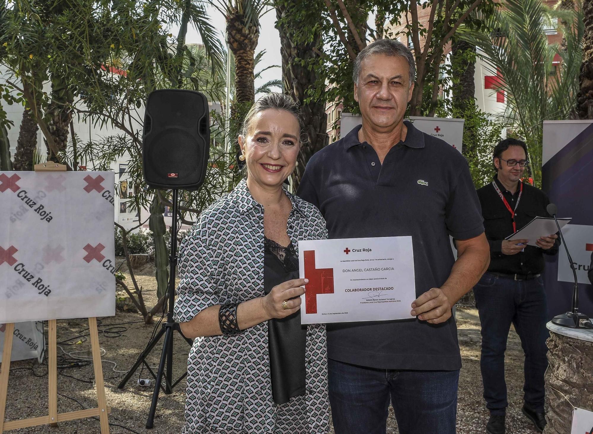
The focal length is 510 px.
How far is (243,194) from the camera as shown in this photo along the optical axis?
1.67 metres

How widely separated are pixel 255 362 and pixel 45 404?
11.9 feet

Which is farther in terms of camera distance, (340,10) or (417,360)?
(340,10)

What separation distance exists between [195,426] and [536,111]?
841cm

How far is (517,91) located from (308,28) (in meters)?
4.89

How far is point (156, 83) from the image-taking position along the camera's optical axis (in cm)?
538

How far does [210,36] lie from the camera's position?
8.29m

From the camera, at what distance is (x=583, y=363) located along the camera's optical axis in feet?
7.95

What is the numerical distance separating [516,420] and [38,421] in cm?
346

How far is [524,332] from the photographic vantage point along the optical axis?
12.2 feet

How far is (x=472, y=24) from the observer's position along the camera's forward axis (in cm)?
489

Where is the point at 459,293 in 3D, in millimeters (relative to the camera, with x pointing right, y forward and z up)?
(546, 1716, -256)

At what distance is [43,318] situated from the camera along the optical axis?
319 cm

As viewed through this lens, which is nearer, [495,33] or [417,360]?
[417,360]

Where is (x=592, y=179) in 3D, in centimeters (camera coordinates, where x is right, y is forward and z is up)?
(271, 469, 34)

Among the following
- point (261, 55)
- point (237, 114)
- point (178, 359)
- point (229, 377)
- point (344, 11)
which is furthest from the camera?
point (261, 55)

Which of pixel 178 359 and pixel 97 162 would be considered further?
pixel 97 162

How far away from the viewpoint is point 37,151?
369 inches

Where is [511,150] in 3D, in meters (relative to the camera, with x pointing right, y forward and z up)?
(1.65, 3.93, 0.51)

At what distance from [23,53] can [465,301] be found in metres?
7.28

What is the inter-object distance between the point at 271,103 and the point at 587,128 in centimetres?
418

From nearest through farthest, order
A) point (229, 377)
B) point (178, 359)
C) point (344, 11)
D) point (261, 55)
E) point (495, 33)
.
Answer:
point (229, 377) < point (344, 11) < point (178, 359) < point (495, 33) < point (261, 55)

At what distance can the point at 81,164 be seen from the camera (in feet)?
21.2
